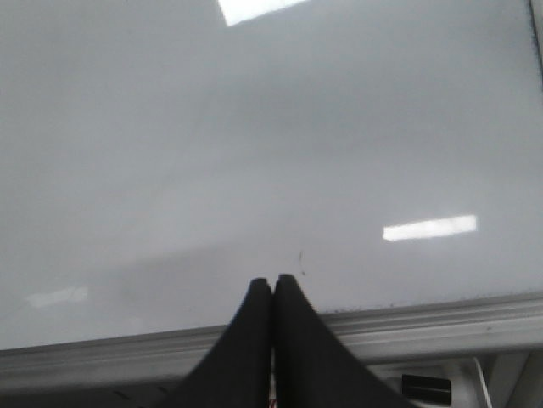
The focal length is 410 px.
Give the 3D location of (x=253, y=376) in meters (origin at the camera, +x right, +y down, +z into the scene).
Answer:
(-0.004, 0.030, 0.068)

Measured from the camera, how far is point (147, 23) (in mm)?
179

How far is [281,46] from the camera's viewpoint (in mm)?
170

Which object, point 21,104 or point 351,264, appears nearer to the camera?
point 351,264

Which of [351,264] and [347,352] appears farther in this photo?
[351,264]

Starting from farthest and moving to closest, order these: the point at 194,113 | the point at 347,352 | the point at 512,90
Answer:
the point at 194,113 → the point at 512,90 → the point at 347,352

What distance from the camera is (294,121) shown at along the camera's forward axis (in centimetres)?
16.9

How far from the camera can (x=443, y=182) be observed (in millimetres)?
158

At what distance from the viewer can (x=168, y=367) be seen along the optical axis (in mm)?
177

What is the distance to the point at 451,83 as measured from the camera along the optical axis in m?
0.158

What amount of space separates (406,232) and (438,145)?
0.115 ft

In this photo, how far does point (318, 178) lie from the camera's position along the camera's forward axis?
0.167m

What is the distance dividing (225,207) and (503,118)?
11.2 cm

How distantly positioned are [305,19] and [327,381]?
0.143m

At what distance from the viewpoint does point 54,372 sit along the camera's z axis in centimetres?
18.7

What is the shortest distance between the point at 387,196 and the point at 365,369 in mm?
99

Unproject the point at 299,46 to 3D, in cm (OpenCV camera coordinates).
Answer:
(1.0, -6.0, 16.9)

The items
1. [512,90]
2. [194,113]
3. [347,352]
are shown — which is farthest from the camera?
[194,113]

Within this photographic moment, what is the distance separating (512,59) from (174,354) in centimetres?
17.6

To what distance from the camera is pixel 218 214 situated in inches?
6.91

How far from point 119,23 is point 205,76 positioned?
45mm

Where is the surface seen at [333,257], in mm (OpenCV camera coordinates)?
(23, 25, 166)
